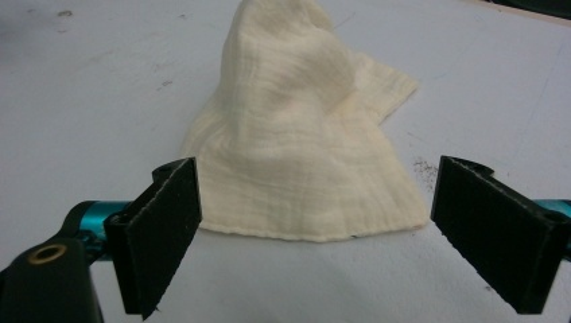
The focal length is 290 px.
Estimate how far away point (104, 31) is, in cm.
33.4
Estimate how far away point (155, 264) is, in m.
0.071
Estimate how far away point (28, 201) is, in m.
0.180
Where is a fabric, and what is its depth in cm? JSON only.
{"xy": [303, 179], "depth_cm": 16.4}
